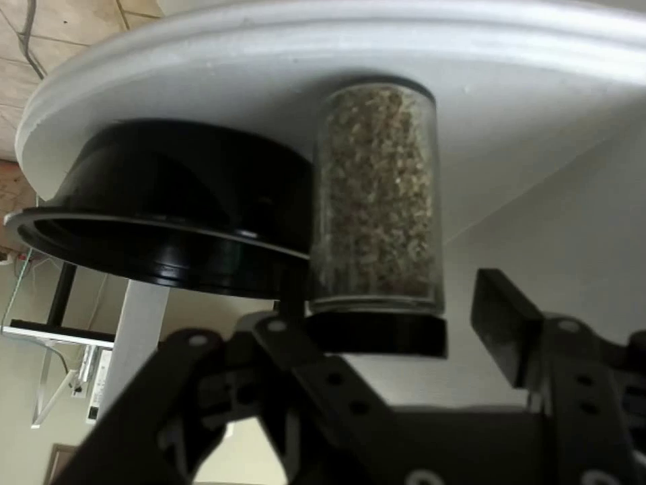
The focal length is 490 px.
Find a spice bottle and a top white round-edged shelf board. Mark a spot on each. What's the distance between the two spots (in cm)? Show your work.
Spice bottle: at (378, 236), depth ≈ 15.2 cm
Top white round-edged shelf board: at (542, 73), depth ≈ 15.7 cm
Offset across the image ≈ 7.4 cm
Depth offset = 15.7 - 15.2 = 0.5 cm
Straight-line distance = sqrt(offset across the image^2 + depth offset^2) = sqrt(7.4^2 + 0.5^2) = 7.4 cm
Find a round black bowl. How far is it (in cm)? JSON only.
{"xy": [177, 211], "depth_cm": 19.3}
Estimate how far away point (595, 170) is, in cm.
18.7
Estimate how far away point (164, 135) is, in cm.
21.6
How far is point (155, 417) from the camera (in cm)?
9.1
